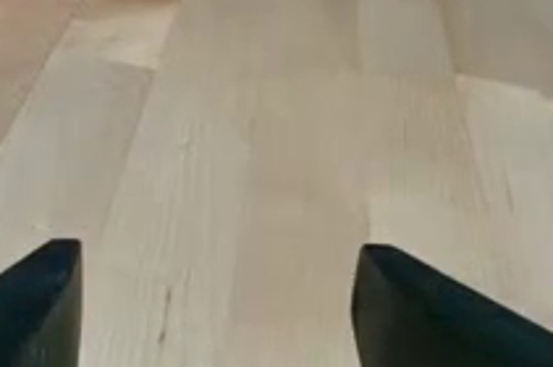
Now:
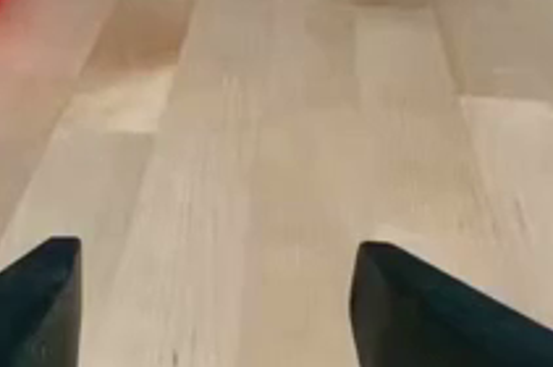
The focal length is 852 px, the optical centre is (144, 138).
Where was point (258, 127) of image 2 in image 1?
[258, 77]
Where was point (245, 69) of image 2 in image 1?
[247, 18]
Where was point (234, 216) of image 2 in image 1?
[232, 162]
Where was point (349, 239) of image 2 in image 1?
[345, 199]
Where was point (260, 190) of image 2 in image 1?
[259, 139]
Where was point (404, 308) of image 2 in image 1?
on the gripper
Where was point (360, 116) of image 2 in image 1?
[359, 81]
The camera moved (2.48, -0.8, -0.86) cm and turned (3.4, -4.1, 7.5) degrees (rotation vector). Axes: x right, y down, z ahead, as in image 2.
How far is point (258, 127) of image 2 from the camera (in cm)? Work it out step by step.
Match in image 1: (258, 77)
Lens distortion: small
With the camera's turn undone = (258, 77) rotated by (-3.4, 4.1, -7.5) degrees = (314, 109)
Shift in x = 314 - 258 = 56 px
Pixels from centre = 314 - 144 = 170 px
Depth = (focal length * move right - pixels from centre * move ahead) / shift = (852 * 2.48 - 170 * (-0.86)) / 56 = (2112.96 - (-146.2)) / 56 = 2259.16 / 56 = 40.3 cm
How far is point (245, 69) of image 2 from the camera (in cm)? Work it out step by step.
Match in image 1: (247, 18)
Lens distortion: small
With the camera's turn undone = (247, 18) rotated by (-3.4, 4.1, -7.5) degrees = (295, 52)
Shift in x = 295 - 245 = 50 px
Pixels from centre = 295 - 144 = 151 px
Depth = (focal length * move right - pixels from centre * move ahead) / shift = (852 * 2.48 - 151 * (-0.86)) / 50 = (2112.96 - (-129.86)) / 50 = 2242.82 / 50 = 44.9 cm
